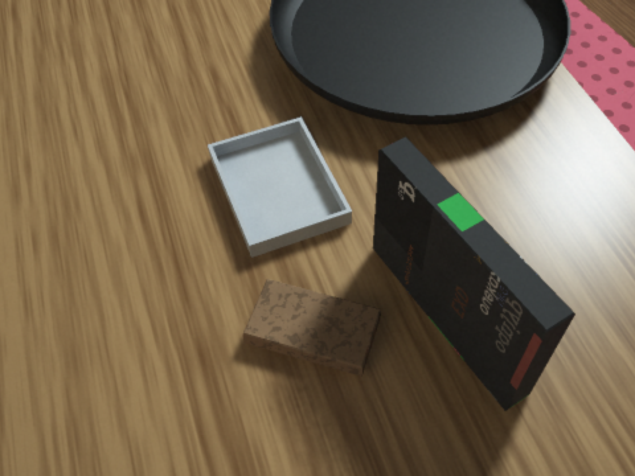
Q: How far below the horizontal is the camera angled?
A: ~55 degrees
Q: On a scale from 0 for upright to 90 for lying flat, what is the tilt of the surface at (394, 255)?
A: ~0 degrees
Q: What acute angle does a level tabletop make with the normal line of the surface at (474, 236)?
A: ~90 degrees
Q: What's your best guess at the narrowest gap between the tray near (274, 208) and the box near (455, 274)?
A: ~2.2 centimeters
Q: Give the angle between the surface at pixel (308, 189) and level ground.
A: ~0 degrees
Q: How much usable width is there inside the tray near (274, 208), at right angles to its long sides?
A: ~5.8 centimeters
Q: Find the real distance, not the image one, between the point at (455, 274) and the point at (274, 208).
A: ~13.6 centimeters
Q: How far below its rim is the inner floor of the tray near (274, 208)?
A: ~1.0 centimeters
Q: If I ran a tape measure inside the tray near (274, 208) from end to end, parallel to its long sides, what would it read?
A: ~7.8 centimeters
